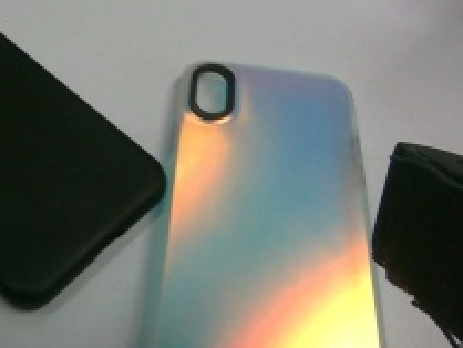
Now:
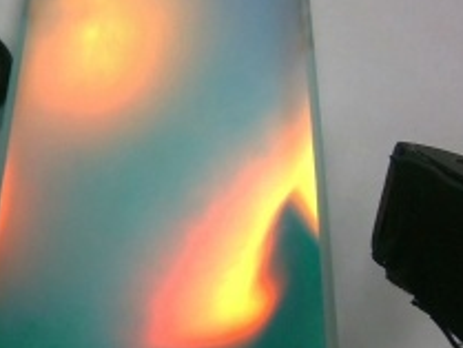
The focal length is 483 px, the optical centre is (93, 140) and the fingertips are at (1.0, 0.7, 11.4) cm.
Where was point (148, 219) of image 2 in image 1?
[259, 285]
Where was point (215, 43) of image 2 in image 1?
[299, 177]
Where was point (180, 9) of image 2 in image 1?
[274, 153]
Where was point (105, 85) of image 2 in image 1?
[226, 197]
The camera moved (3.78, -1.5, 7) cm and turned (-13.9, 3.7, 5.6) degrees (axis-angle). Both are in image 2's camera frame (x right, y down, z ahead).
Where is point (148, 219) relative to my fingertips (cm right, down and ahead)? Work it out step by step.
In image 1: (259, 285)
Lens distortion: small
Without the rotation = (259, 285) rotated by (13.9, -3.7, -5.6) degrees = (226, 148)
Disparity in x = 226 - 148 = 78 px
Pixels from centre = 226 - 93 = 133 px
Depth = (focal length × move right - pixels from centre × move ahead) / disparity = (483 × 3.78 - 133 × 7) / 78 = (1825.74 - 931) / 78 = 894.74 / 78 = 11.5 cm
Right of the camera = (x - centre x) × depth / focal length = (148 - 93) × 11.5 / 483 = 1.3 cm
Down from the camera = (y - centre y) × depth / focal length = (219 - 140) × 11.5 / 483 = 1.9 cm
Offset = (right, down, depth) - fingertips = (1.3, 1.9, 11.5) - (1.0, 0.7, 11.4) = (0.3, 1.2, 0.1) cm
Between the fingers? maybe
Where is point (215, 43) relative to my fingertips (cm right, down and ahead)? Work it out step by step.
In image 1: (299, 177)
Lens distortion: small
Without the rotation = (299, 177) rotated by (13.9, -3.7, -5.6) degrees = (263, 41)
Disparity in x = 263 - 215 = 48 px
Pixels from centre = 263 - 93 = 170 px
Depth = (focal length × move right - pixels from centre × move ahead) / disparity = (483 × 3.78 - 170 × 7) / 48 = (1825.74 - 1190) / 48 = 635.74 / 48 = 13.2 cm
Right of the camera = (x - centre x) × depth / focal length = (215 - 93) × 13.2 / 483 = 3.3 cm
Down from the camera = (y - centre y) × depth / focal length = (43 - 140) × 13.2 / 483 = -2.7 cm
Offset = (right, down, depth) - fingertips = (3.3, -2.7, 13.2) - (1.0, 0.7, 11.4) = (2.3, -3.4, 1.8) cm
Between the fingers? no
